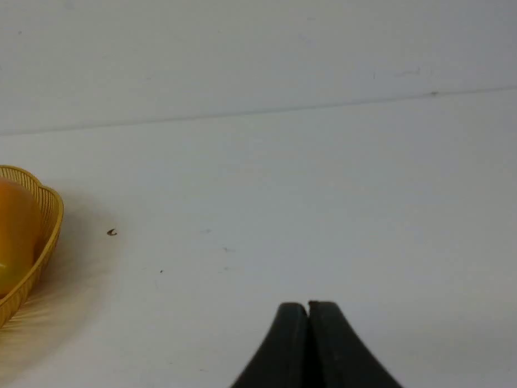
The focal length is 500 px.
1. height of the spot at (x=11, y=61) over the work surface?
Approx. 8.2 cm
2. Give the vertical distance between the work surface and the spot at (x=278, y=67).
Approx. 5.0 cm
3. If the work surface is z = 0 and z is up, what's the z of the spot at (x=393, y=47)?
Approx. 6.0 cm
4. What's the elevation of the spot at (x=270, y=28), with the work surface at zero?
Approx. 9.2 cm
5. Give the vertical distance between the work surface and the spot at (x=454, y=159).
Approx. 0.0 cm
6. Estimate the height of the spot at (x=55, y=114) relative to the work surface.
Approx. 1.6 cm
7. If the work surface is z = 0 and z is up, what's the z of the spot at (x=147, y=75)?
Approx. 5.3 cm
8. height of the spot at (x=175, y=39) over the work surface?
Approx. 9.0 cm
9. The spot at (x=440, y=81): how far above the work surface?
Approx. 1.6 cm
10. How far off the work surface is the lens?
Approx. 24.9 cm
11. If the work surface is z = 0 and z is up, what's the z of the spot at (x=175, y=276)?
Approx. 0.0 cm
